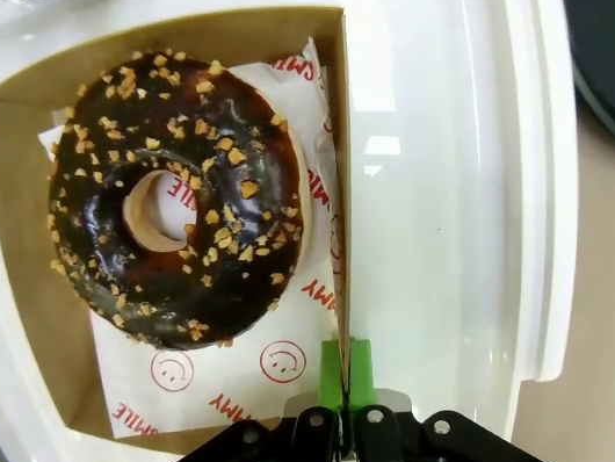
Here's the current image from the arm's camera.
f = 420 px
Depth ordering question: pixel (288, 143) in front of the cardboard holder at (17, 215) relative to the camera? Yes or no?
yes
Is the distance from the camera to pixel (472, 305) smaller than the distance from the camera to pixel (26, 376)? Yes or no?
yes
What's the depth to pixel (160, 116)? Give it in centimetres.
10.6 centimetres or so.
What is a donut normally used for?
It is normally eaten as a sweet snack or dessert.
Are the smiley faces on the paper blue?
No, the smiley faces on the paper are red.
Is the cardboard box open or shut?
The cardboard box is open, with its contents visible.
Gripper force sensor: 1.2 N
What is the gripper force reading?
1.2 N
